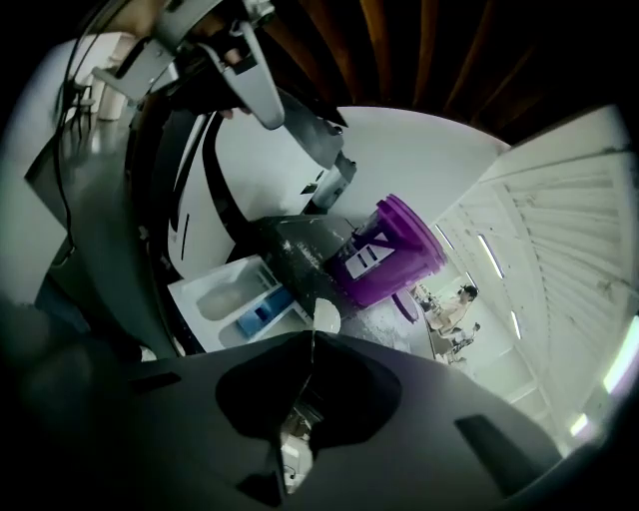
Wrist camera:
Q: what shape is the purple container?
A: roughly cylindrical
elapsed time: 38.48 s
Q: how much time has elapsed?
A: 38.48 s
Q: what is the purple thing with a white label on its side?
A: it's a plastic bucket.
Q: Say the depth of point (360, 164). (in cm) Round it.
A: Estimated at 129 cm.
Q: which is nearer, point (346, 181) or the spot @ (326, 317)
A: That would be the spot @ (326, 317).
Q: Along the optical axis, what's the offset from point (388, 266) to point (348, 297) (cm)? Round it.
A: Estimated 4 cm.
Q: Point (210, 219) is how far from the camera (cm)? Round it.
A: Estimated at 42 cm.
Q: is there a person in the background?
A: yes, there is
